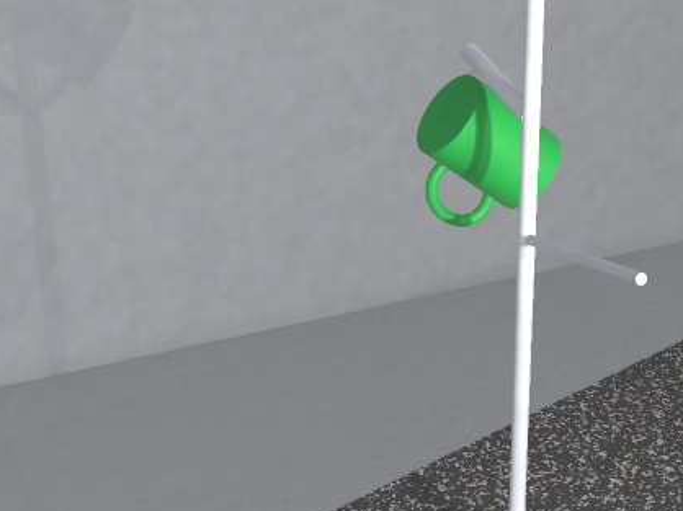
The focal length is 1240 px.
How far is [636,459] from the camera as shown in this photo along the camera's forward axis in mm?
1179

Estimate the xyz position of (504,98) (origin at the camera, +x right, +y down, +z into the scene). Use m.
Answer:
(0.117, -0.112, 0.887)

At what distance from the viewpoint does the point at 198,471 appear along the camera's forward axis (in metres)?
2.91

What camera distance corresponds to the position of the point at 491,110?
3.064 ft

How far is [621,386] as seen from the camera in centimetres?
132.5

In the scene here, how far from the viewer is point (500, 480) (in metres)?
1.15

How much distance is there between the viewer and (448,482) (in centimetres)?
114.7

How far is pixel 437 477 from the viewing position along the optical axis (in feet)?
3.79

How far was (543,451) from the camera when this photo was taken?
119.7 centimetres

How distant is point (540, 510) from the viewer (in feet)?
3.61
